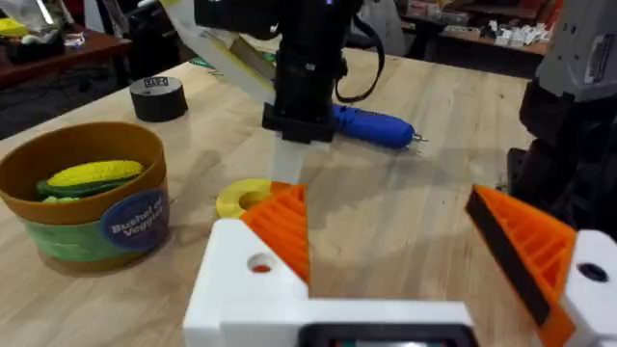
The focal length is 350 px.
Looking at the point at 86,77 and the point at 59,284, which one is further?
the point at 86,77

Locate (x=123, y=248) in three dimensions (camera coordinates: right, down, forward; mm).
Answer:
(-171, 67, 329)

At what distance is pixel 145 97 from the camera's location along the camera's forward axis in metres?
0.566

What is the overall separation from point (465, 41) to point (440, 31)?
13.6 centimetres

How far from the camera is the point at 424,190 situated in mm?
469

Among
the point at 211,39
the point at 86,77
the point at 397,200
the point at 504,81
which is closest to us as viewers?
the point at 211,39

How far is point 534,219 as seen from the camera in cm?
17.4

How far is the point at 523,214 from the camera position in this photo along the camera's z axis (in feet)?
0.570

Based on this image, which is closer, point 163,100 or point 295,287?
point 295,287

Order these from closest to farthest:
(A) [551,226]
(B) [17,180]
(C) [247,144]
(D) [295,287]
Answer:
(D) [295,287]
(A) [551,226]
(B) [17,180]
(C) [247,144]

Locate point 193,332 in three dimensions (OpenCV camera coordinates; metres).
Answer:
(-0.037, 0.051, 0.115)

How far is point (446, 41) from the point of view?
5.169 ft

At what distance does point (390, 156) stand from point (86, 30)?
1.431 metres

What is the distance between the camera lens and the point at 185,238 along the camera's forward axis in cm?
38.2

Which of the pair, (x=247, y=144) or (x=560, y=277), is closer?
(x=560, y=277)

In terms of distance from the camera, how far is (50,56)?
1135 millimetres

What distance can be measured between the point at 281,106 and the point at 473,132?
434mm

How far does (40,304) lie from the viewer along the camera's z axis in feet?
1.024

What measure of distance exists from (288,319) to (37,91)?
3.488 meters

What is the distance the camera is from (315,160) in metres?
0.516

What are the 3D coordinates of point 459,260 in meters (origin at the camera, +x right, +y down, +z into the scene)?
(0.163, 0.089, 0.373)

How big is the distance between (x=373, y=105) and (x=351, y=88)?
0.087 m
